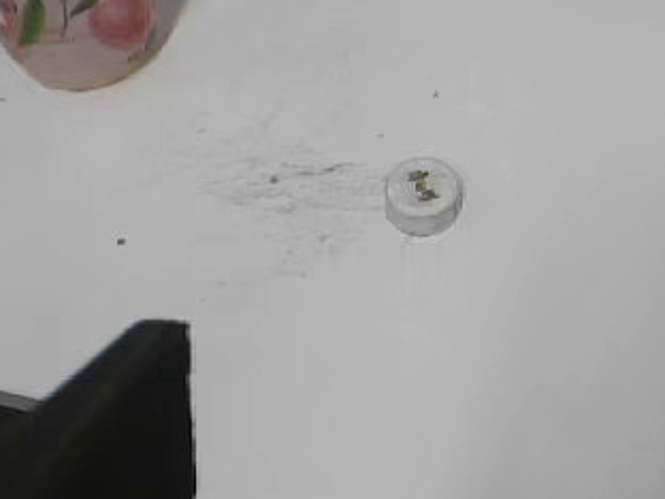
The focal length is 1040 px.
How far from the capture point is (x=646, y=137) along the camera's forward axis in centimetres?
40.3

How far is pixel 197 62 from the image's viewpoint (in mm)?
452

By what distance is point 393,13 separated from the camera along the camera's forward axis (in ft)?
1.49

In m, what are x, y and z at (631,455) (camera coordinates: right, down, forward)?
(0.098, 0.068, 0.340)

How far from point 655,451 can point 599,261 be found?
0.240 ft

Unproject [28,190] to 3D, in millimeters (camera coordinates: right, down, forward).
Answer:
(-116, -23, 426)

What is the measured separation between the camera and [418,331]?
374mm

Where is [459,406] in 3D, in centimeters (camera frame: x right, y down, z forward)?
(4.3, 5.3, 35.8)

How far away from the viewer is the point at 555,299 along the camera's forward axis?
14.69 inches

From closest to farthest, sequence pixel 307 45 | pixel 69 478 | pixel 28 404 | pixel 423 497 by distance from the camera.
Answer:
pixel 69 478
pixel 423 497
pixel 28 404
pixel 307 45

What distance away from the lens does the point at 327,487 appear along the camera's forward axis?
350 mm

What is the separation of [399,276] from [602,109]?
11.1 cm

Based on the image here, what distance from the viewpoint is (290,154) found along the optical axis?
42.1 centimetres

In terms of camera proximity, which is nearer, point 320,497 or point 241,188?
point 320,497

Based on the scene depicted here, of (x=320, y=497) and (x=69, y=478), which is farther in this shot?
(x=320, y=497)

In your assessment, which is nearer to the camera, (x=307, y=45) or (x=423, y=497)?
(x=423, y=497)

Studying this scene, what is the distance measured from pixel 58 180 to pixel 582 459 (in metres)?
0.23

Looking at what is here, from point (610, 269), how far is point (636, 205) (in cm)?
3.0

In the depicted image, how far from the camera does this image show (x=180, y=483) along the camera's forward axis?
0.12m

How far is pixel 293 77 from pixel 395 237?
0.299 ft

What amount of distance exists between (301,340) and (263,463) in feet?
0.15

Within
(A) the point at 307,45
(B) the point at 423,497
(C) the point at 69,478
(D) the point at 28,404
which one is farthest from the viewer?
(A) the point at 307,45

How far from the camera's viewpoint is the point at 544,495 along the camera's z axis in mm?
338
